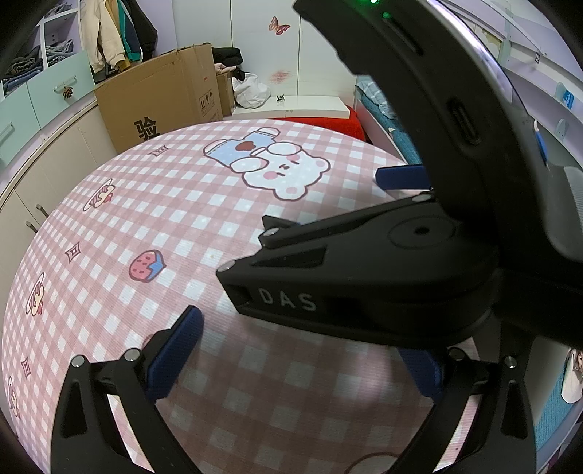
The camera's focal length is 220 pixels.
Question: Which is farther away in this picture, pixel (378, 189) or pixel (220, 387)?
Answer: pixel (378, 189)

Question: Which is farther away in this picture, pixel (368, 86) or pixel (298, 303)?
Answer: pixel (368, 86)

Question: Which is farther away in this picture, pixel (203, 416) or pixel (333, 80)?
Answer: pixel (333, 80)

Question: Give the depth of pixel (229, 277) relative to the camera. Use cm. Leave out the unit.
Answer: 9.5

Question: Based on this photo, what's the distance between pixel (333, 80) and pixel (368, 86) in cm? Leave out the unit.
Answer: 23.4

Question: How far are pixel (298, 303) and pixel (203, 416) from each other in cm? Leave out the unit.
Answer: 8.7

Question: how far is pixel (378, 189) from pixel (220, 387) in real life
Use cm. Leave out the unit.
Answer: 19.3

